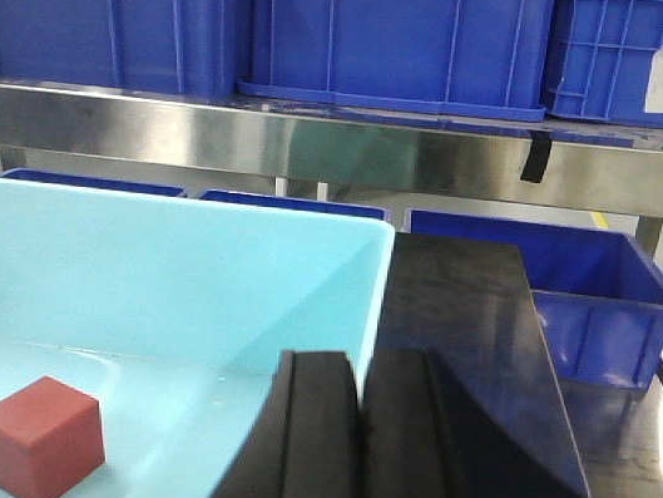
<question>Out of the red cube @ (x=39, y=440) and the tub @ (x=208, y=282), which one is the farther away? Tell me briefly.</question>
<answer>Of the two, the red cube @ (x=39, y=440) and the tub @ (x=208, y=282), the farther is the tub.</answer>
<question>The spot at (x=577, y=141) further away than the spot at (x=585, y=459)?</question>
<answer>no</answer>
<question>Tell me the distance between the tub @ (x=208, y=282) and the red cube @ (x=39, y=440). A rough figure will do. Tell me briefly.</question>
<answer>The tub @ (x=208, y=282) and the red cube @ (x=39, y=440) are 114mm apart.</answer>
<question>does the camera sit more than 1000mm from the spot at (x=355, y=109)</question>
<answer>no</answer>
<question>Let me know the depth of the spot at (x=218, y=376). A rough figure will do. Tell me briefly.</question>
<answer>The depth of the spot at (x=218, y=376) is 353mm.</answer>
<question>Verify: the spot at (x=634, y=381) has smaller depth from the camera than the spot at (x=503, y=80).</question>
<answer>no</answer>
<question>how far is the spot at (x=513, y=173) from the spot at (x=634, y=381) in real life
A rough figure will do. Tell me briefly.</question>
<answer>Measured in 3D, the distance from the spot at (x=634, y=381) to the spot at (x=513, y=173) is 700mm.</answer>
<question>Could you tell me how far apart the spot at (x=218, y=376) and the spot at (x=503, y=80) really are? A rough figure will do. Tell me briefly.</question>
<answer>The spot at (x=503, y=80) lies at a distance from the spot at (x=218, y=376) of about 483mm.</answer>
